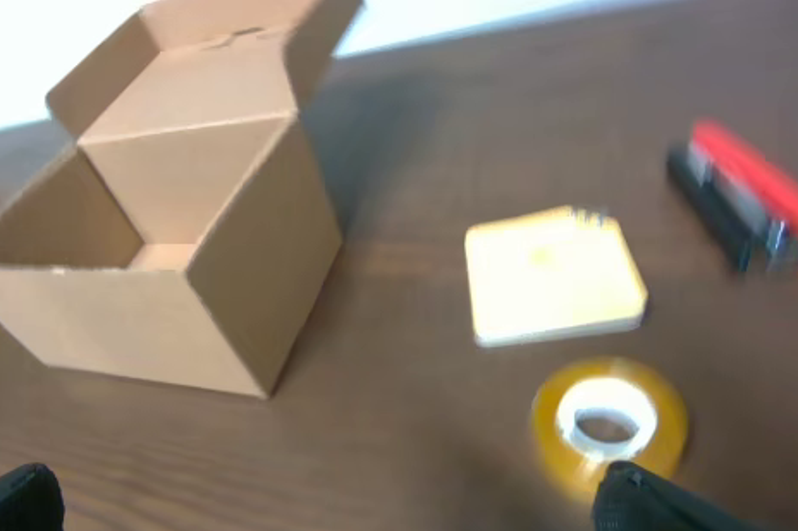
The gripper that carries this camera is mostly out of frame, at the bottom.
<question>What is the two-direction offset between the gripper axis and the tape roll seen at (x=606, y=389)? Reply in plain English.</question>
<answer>Move 120 millimeters right and 59 millimeters down.</answer>
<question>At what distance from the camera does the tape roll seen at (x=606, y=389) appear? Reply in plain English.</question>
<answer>Maybe 234 millimeters.</answer>
